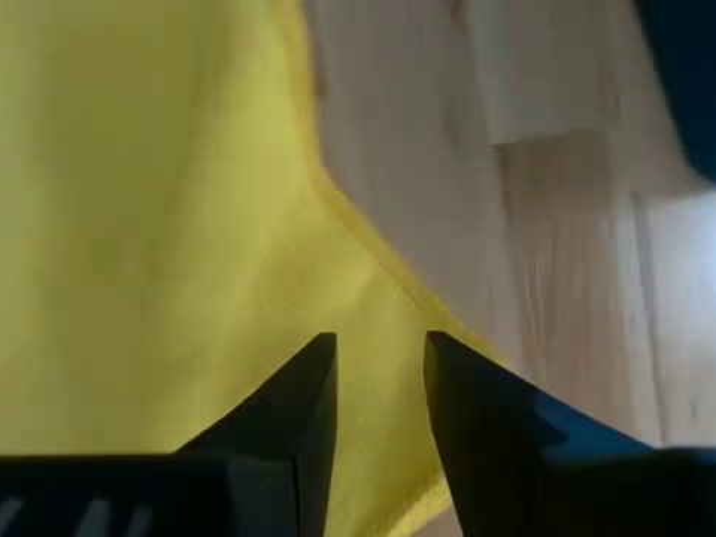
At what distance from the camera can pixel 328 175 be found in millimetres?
126

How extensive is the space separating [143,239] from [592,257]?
0.13 metres

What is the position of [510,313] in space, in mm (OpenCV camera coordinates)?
(44, 13, 141)

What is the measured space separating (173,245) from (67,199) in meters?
0.03

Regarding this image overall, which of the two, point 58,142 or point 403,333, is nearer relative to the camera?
point 58,142

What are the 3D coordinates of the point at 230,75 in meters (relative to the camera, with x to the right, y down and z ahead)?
(-0.031, -0.047, 0.116)

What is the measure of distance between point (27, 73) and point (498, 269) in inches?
5.04

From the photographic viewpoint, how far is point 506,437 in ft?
0.22

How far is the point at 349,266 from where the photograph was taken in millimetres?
127

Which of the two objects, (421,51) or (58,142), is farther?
(421,51)

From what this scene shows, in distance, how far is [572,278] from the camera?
0.15 metres

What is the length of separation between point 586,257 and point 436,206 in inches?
1.99

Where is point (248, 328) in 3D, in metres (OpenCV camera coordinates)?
(-0.028, 0.015, 0.122)

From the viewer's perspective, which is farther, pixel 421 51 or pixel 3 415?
pixel 421 51

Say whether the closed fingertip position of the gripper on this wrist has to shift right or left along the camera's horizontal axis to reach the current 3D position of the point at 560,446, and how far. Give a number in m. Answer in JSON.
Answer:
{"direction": "right", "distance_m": 0.018}

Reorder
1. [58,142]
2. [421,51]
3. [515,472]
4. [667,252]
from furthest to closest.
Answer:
1. [667,252]
2. [421,51]
3. [58,142]
4. [515,472]

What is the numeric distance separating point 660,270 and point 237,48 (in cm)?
14.0

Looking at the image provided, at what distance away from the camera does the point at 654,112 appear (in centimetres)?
15.0

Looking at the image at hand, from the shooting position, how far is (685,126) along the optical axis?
0.490ft

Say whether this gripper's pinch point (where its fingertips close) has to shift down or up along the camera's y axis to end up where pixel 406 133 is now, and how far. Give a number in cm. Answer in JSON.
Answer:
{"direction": "up", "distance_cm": 5.5}

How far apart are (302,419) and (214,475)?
0.03 metres

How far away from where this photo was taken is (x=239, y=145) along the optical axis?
0.12 metres

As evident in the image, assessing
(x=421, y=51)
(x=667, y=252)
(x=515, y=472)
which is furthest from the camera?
(x=667, y=252)

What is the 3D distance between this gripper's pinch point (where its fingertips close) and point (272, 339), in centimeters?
3.2

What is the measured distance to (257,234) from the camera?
0.397ft

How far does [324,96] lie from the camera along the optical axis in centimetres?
12.4

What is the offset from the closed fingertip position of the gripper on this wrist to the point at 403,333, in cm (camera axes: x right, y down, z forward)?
(0.5, -0.2, 2.2)
